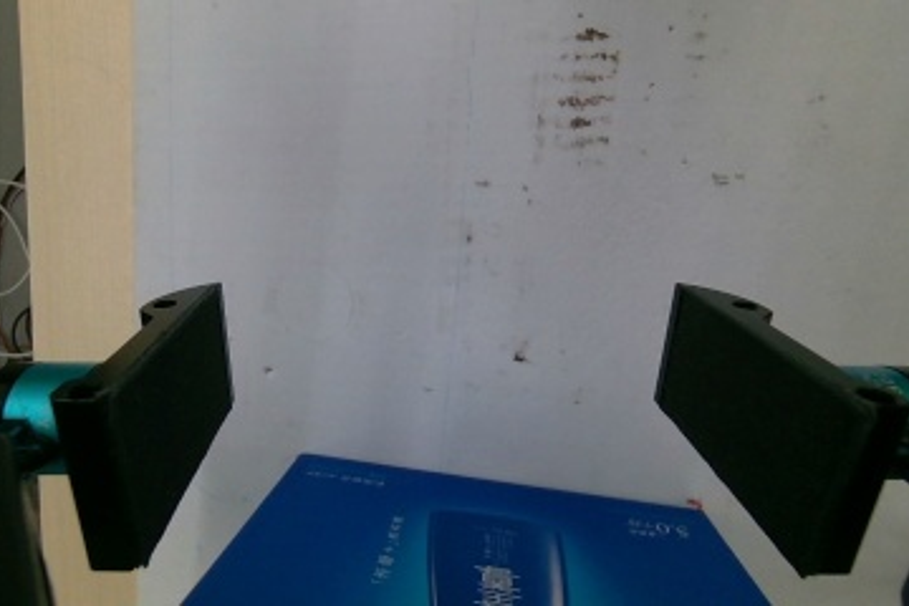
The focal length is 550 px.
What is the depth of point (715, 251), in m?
0.296
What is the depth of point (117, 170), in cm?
35.7
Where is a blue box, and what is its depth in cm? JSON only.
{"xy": [364, 536], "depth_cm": 26.8}
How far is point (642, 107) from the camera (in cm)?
29.0
